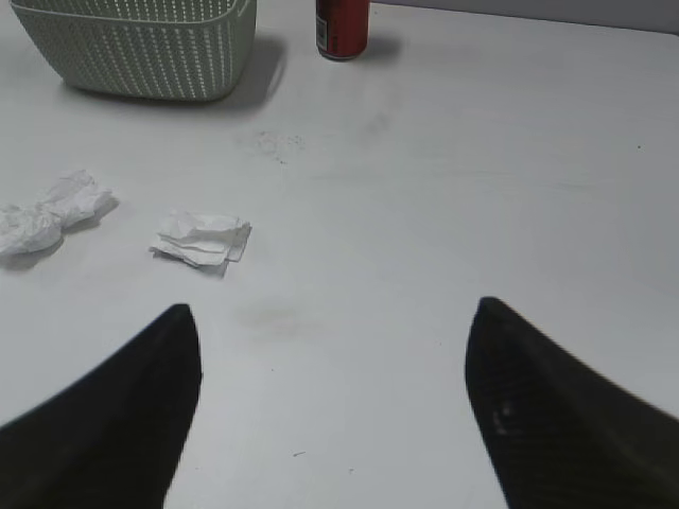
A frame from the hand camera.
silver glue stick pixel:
not found
